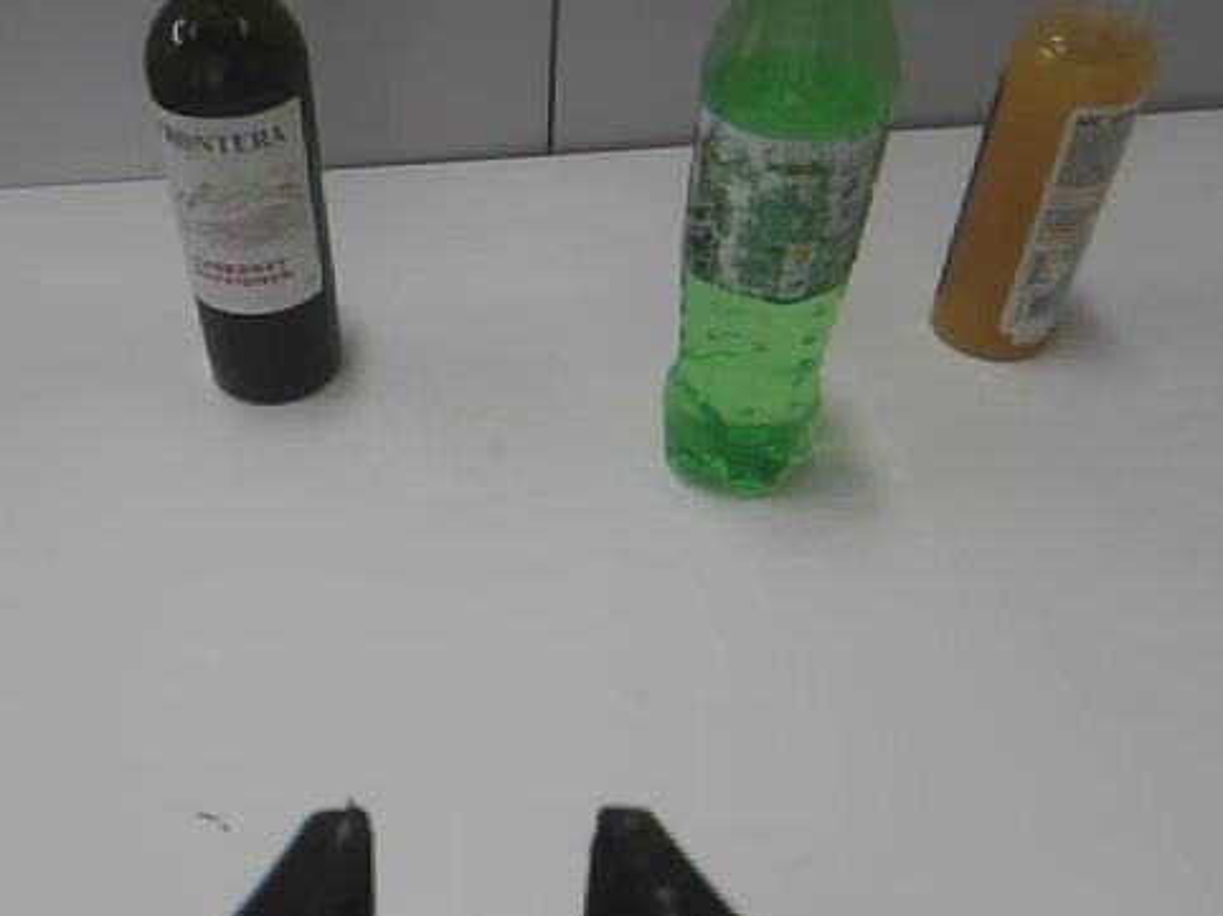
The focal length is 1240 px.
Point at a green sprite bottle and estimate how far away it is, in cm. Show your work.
Pixel: (780, 242)
Opposite edges: (684, 232), (858, 253)
Size in pixels = sqrt((858 - 684)^2 + (253 - 232)^2) = 175 px
True size ≈ 5.9 cm
Distance from the camera = focal length * true size / size in pixels = 1240 * 5.9 / 175 = 41.8 cm
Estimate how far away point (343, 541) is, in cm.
49.6
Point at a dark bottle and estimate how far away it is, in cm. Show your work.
Pixel: (242, 201)
Opposite edges: (173, 209), (324, 191)
Size in pixels = sqrt((324 - 173)^2 + (209 - 191)^2) = 152 px
True size ≈ 6.0 cm
Distance from the camera = focal length * true size / size in pixels = 1240 * 6.0 / 152 = 48.9 cm
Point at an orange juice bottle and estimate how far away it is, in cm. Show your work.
Pixel: (1036, 176)
Opposite edges: (975, 157), (1102, 207)
Size in pixels = sqrt((1102 - 975)^2 + (207 - 157)^2) = 136 px
True size ≈ 5.4 cm
Distance from the camera = focal length * true size / size in pixels = 1240 * 5.4 / 136 = 49.2 cm
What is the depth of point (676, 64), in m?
0.68
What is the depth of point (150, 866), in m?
0.40
